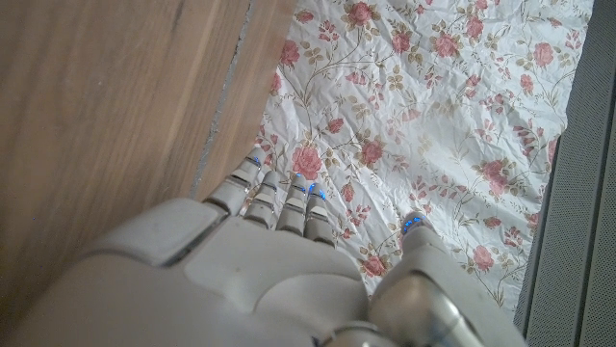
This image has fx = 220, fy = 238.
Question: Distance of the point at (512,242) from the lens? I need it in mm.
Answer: 608

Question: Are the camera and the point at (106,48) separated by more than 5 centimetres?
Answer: yes

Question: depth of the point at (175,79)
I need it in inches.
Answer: 7.0

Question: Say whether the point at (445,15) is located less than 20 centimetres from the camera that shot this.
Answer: no

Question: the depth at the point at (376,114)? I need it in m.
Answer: 0.566

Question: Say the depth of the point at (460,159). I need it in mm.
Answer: 598

